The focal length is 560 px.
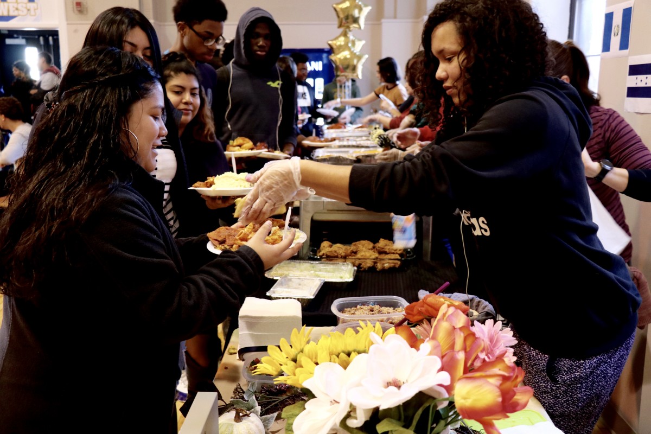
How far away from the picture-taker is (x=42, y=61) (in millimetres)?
9008

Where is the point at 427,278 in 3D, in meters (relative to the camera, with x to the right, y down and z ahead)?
(0.41, 0.25, 2.26)

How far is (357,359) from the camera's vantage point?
2.37 ft

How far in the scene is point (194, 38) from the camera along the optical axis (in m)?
3.07

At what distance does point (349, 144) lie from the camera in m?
5.25

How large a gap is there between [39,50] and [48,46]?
0.19 meters

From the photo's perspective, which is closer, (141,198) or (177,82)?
(141,198)

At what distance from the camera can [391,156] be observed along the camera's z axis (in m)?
3.36

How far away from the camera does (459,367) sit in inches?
28.2

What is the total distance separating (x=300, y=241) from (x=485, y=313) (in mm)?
580

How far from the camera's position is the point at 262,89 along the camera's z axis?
385cm

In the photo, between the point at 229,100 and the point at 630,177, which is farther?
the point at 229,100

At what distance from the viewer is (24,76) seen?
9156mm

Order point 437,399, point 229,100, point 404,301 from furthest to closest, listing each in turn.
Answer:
1. point 229,100
2. point 404,301
3. point 437,399

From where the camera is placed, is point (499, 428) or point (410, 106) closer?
point (499, 428)

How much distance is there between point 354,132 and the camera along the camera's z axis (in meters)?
6.80

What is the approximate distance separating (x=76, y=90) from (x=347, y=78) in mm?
4511

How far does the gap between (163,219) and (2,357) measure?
0.46 meters

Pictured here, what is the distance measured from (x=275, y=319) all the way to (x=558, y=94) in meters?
0.93

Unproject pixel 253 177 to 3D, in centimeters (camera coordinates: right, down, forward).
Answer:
(-19, -11, 147)

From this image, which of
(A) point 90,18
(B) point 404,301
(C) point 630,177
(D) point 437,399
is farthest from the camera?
(A) point 90,18

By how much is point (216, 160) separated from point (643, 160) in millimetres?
1886

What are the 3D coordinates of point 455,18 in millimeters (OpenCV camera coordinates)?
(324, -495, 1387)
